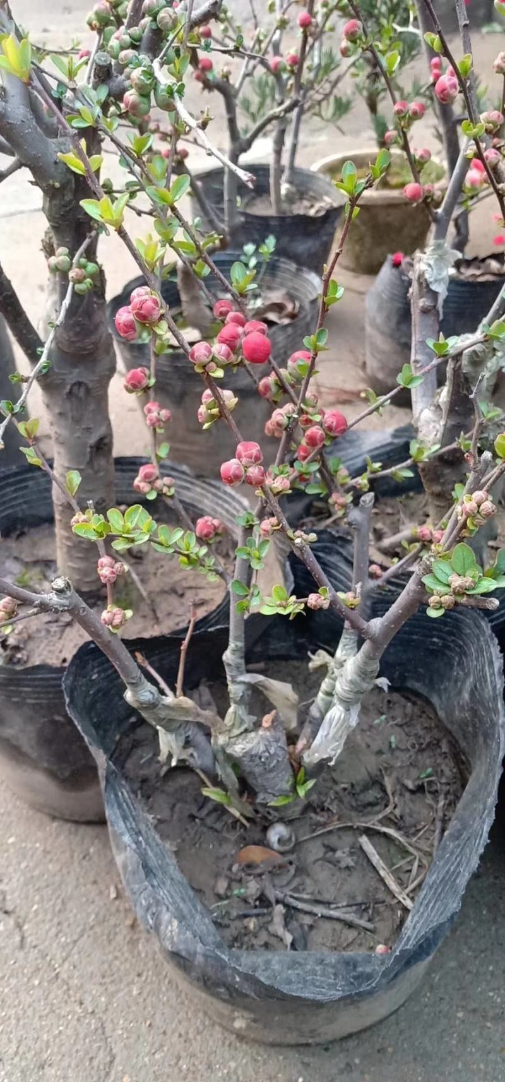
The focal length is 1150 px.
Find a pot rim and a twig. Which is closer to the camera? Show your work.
Pot rim: at (374, 194), depth ≈ 135.6 cm
Twig: at (324, 911), depth ≈ 67.2 cm
Depths: 67.2 < 135.6
Closer to the camera: twig
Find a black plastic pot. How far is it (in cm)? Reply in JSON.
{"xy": [190, 383], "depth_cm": 101.2}
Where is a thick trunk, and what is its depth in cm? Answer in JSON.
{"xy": [77, 386], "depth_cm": 71.7}
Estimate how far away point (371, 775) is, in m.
0.73
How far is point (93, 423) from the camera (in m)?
0.74
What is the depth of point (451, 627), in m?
0.72
